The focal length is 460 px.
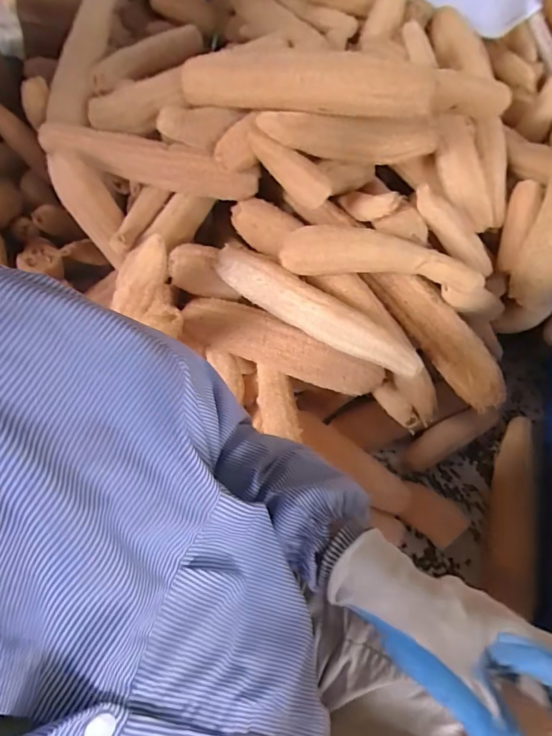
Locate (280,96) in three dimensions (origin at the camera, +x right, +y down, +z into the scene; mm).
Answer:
(7, -437, 739)

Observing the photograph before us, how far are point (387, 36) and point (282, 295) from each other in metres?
0.664

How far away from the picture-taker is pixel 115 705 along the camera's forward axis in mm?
213

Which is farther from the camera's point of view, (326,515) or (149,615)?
(326,515)

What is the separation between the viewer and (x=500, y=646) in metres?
0.279

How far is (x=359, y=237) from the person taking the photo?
2.450 ft

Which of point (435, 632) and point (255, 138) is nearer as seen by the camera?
point (435, 632)

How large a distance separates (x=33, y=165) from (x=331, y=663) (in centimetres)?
119.7

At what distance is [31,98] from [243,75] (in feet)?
1.814

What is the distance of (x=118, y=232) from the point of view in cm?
82.8

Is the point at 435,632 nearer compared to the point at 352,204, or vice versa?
the point at 435,632

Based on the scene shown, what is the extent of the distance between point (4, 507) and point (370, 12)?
4.261 ft

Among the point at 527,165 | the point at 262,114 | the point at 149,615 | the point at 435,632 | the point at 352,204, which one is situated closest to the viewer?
the point at 149,615

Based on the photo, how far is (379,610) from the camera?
29.9 centimetres

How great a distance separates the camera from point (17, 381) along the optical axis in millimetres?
209

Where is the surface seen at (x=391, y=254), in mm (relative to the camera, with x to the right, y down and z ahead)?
(186, -183, 742)

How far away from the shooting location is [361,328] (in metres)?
0.719

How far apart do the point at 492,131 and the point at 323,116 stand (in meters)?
0.404

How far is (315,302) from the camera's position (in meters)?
0.744

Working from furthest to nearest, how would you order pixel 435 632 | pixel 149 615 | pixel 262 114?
pixel 262 114
pixel 435 632
pixel 149 615

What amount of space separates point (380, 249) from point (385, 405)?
0.321m

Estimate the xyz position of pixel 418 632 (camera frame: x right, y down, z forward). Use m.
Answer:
(0.088, 0.164, 0.284)

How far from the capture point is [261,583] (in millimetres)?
331
